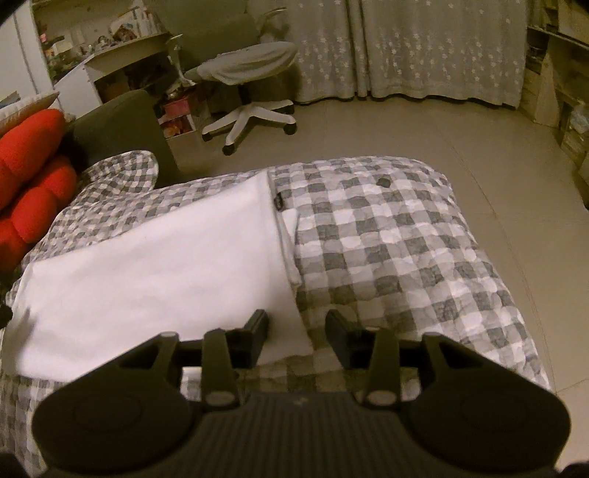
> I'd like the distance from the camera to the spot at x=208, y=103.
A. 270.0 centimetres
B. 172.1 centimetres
B
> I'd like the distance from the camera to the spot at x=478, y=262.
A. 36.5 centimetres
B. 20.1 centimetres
B
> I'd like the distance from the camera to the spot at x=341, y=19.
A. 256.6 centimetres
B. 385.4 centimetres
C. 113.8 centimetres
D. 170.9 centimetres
C
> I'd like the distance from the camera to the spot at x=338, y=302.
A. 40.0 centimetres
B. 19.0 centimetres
B
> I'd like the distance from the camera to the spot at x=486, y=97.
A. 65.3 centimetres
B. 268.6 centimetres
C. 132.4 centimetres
C
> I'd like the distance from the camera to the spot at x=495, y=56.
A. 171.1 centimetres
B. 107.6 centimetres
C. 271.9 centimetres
B
